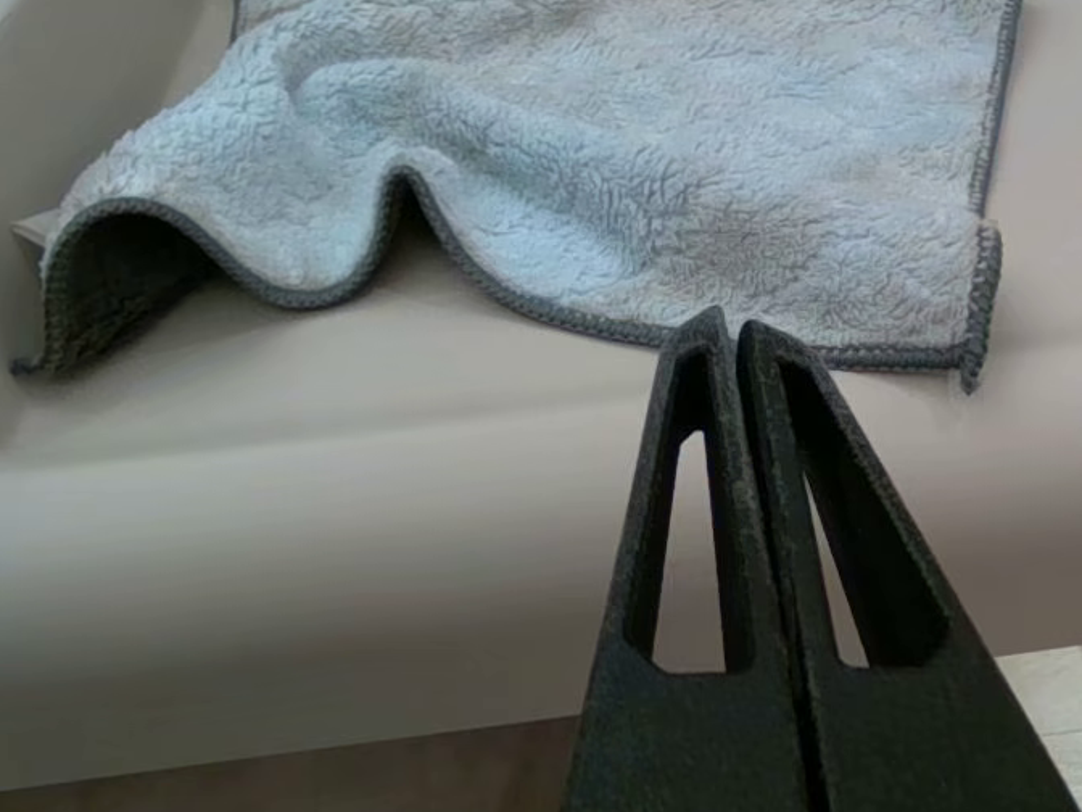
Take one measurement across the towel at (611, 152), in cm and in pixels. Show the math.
Physical span ≈ 21.4 cm
Edge pixels: (117, 144), (991, 159)
Span in the image = √((991 - 117)² + (159 - 144)²) = 874 px
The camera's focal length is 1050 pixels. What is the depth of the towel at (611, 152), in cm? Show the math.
Depth = focal length × physical span / span in the image = 1050 × 21.4 / 874 = 25.7 cm
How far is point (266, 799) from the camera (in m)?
0.955
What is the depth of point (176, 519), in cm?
20.5
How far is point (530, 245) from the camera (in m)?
0.250
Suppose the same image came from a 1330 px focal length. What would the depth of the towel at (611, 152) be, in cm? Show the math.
Depth = focal length × physical span / span in the image = 1330 × 21.4 / 874 = 32.6 cm
